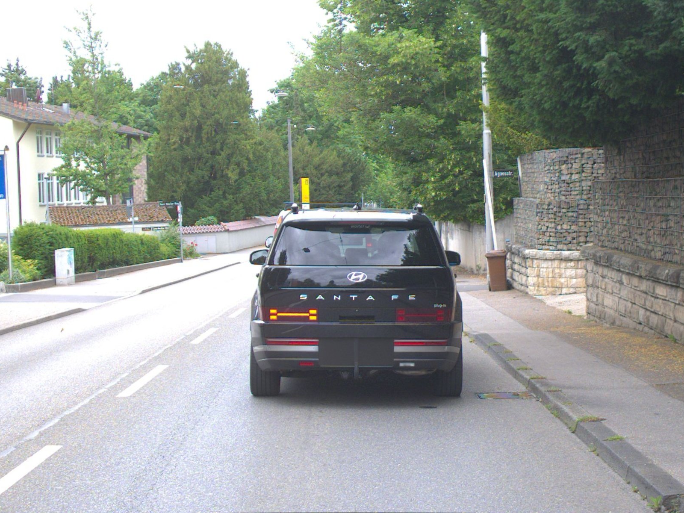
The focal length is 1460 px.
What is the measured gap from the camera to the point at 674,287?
1736 cm

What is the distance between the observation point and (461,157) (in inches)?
1692

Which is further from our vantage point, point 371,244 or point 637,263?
point 637,263

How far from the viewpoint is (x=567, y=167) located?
96.8 ft

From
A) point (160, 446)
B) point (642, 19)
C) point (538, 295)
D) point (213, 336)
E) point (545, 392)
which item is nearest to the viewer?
point (160, 446)

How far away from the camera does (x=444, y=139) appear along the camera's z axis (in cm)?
4789

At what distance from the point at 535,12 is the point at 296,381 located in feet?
20.1

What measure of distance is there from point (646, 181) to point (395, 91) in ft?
76.5

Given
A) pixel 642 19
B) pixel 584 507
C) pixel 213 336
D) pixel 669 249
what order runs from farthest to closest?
pixel 213 336 → pixel 669 249 → pixel 642 19 → pixel 584 507

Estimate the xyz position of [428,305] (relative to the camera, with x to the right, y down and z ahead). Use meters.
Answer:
(0.71, 0.40, 12.03)

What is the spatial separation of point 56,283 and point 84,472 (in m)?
32.8

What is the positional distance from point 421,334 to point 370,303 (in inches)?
19.2

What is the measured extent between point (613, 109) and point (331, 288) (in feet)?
18.9

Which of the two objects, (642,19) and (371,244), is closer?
(371,244)

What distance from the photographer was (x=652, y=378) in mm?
13516

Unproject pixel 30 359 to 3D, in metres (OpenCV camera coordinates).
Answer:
(-3.85, 1.27, 18.09)

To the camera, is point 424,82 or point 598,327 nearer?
point 598,327

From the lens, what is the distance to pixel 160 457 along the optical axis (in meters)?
9.83

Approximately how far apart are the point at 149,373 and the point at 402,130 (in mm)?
28207

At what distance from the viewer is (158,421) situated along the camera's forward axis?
37.9 feet

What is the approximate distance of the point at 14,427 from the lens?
11.3 meters

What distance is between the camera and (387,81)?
140 ft

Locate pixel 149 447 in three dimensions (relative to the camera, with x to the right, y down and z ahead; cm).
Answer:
(-133, 131, 1015)
